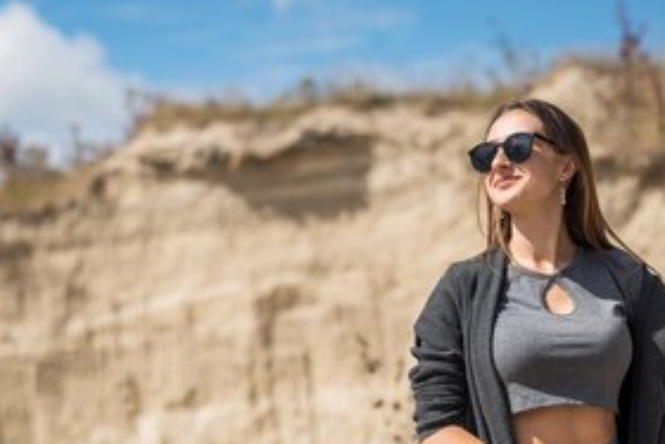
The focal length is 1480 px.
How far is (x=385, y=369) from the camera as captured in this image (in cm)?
1332

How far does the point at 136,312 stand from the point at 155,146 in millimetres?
1726

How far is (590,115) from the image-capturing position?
42.7ft

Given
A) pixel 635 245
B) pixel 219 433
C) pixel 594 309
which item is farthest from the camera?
pixel 219 433

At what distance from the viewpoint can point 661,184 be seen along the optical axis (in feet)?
39.6

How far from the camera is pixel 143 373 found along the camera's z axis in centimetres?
1487

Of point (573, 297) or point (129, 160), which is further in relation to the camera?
point (129, 160)

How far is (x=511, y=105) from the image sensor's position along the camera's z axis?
3.96 meters

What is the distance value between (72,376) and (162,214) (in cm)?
189

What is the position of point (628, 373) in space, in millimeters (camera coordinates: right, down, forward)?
(764, 393, 3780)

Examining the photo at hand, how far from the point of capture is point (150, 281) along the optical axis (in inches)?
594

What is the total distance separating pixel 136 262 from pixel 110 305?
517 millimetres

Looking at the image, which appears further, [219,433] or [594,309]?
[219,433]

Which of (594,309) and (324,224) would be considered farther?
(324,224)

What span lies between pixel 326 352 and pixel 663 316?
10.2 m

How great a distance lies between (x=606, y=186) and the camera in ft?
39.9

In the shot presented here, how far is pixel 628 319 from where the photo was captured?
12.4ft

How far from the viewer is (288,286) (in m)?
14.3

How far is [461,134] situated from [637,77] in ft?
5.68

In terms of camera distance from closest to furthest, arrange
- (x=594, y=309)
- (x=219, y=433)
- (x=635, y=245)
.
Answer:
(x=594, y=309), (x=635, y=245), (x=219, y=433)

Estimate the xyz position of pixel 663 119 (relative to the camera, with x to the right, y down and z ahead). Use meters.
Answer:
(2.87, -0.89, 12.67)

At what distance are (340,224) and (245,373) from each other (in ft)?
5.56

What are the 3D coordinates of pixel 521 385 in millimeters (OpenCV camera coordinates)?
(473, 411, 3688)
